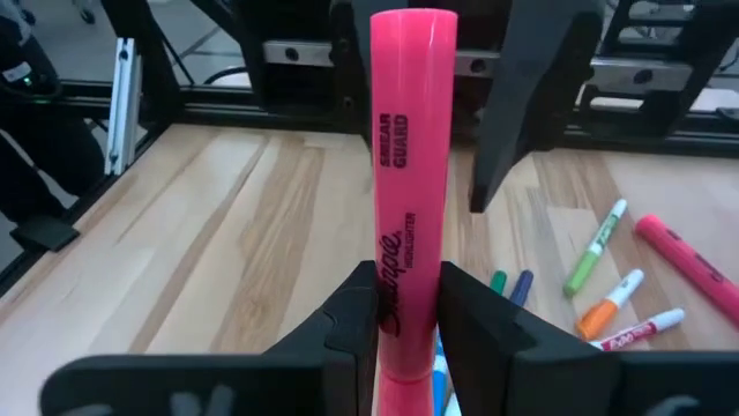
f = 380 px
**How big a vertical shift, in the gripper's own frame, aims the gripper at the pink highlighter at (412,173)?**
1.4 inches up.

